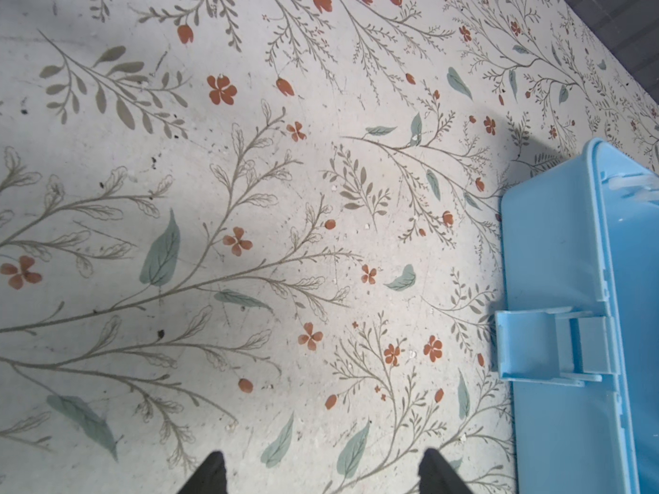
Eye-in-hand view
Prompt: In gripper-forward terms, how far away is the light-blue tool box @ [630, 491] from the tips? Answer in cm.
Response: 5cm from the fingertips.

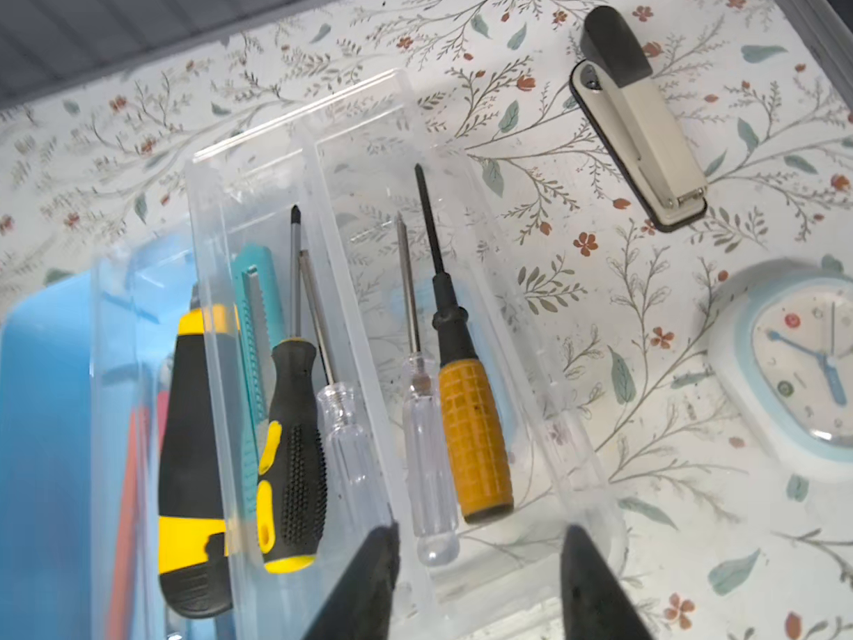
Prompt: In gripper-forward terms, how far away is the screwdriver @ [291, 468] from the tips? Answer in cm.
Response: 7cm from the fingertips.

